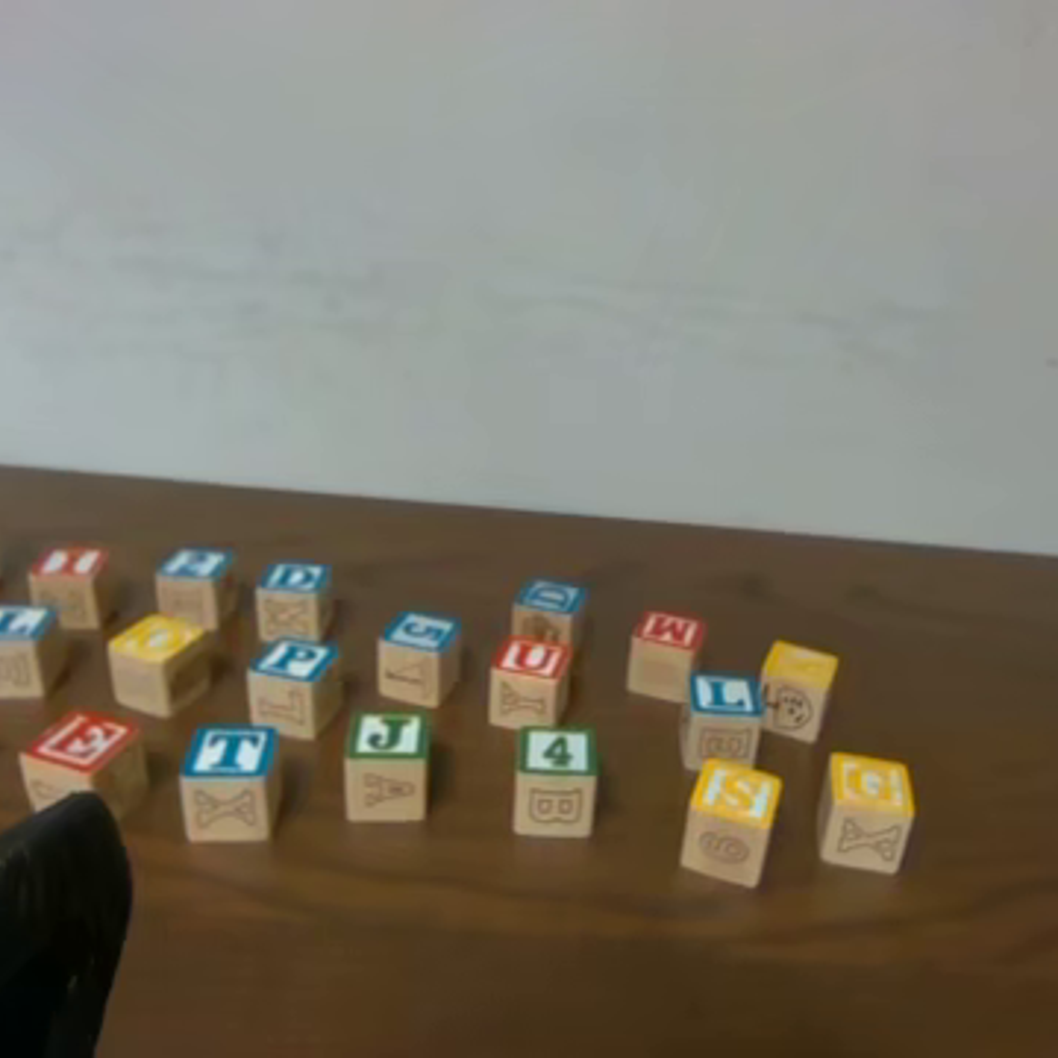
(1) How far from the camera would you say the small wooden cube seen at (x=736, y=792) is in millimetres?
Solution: about 353 mm
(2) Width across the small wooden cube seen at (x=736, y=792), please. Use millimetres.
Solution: about 30 mm
